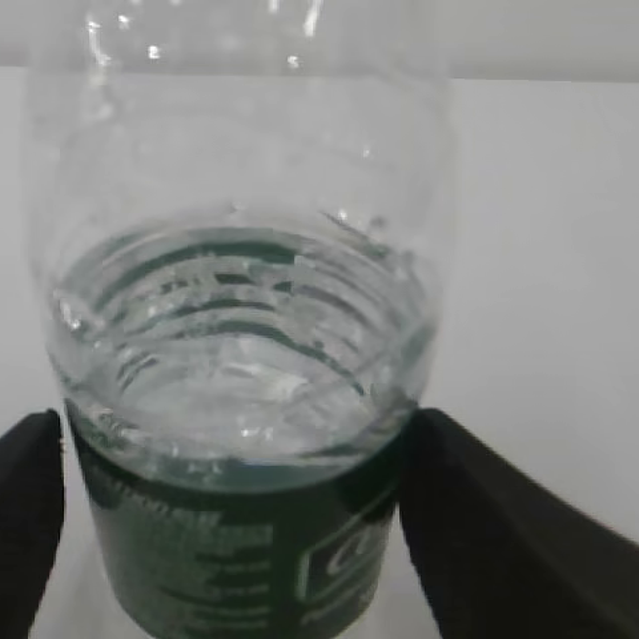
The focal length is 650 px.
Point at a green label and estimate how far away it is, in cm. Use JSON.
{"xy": [281, 565], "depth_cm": 9.9}
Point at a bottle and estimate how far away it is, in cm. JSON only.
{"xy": [240, 159], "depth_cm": 32.1}
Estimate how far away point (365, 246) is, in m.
0.262
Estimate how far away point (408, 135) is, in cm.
33.4
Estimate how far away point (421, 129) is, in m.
0.337
